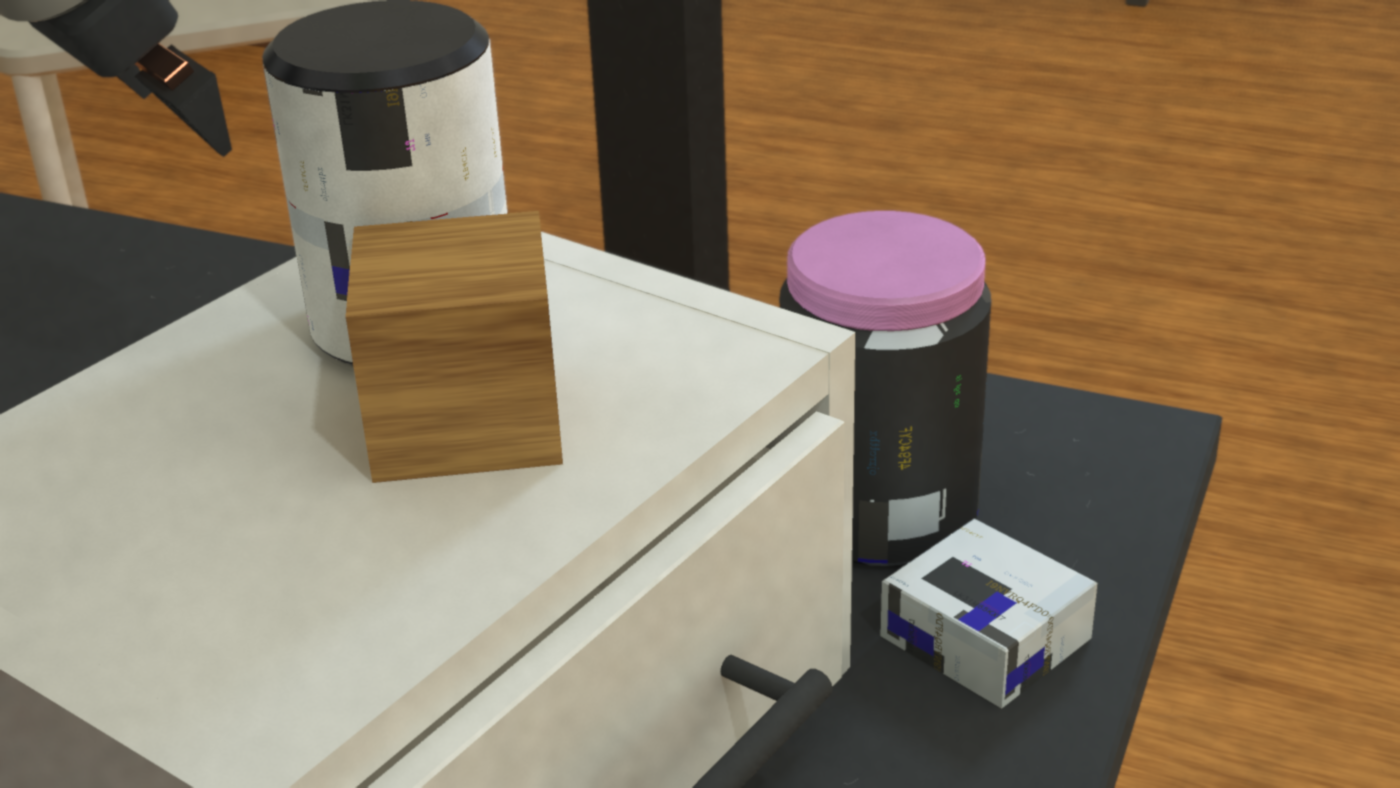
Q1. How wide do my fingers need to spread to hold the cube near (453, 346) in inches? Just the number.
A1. 2.4

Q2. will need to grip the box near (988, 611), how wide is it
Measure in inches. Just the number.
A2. 2.8

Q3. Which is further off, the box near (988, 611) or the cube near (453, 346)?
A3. box

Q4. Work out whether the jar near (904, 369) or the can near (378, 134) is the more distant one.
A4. jar

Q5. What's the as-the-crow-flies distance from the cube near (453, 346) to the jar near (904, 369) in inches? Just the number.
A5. 9.0

